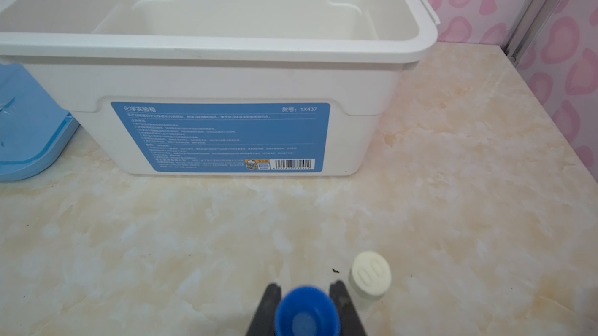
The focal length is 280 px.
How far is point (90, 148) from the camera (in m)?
0.346
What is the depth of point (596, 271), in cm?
27.1
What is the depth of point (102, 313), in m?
0.236
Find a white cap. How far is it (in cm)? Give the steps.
Position in the image: (371, 276)
Edges: (362, 291), (381, 256)
Apparent size = sqrt((381 - 362)**2 + (291 - 256)**2) = 40 px
Real size ~ 1.4 cm
Distance = focal length * real size / apparent size = 280 * 1.4 / 40 = 9.8 cm
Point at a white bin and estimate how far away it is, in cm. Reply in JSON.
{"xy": [225, 53], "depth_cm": 18.2}
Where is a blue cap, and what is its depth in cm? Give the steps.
Position in the image: (306, 318)
Edges: (275, 323), (339, 323)
Apparent size = 339 - 275 = 64 px
Real size ~ 1.6 cm
Distance = focal length * real size / apparent size = 280 * 1.6 / 64 = 7.0 cm
